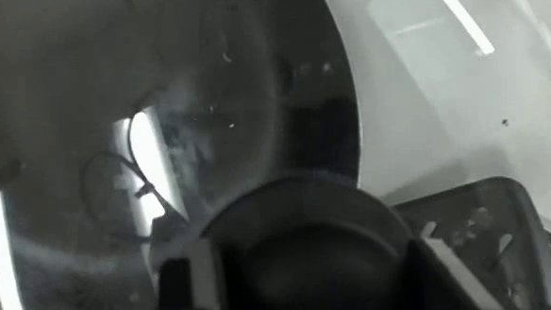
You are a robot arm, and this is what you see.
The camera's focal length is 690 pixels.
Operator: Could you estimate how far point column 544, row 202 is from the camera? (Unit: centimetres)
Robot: 39.4 cm
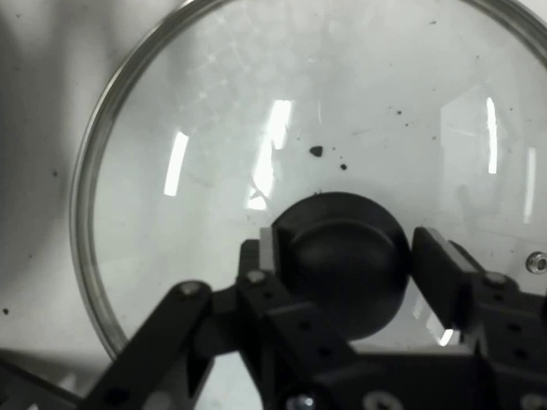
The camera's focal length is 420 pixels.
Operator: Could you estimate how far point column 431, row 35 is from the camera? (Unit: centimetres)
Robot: 18.0 cm
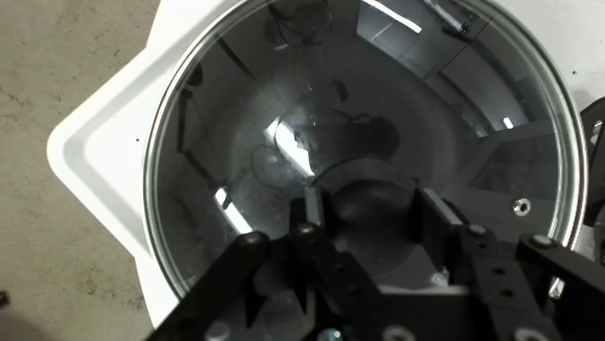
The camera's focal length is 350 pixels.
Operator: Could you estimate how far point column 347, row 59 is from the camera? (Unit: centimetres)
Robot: 20.8 cm
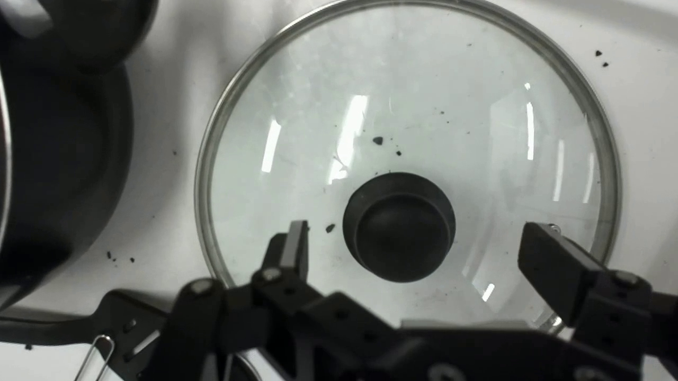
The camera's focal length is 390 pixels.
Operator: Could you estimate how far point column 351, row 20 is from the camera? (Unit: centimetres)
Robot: 22.0 cm
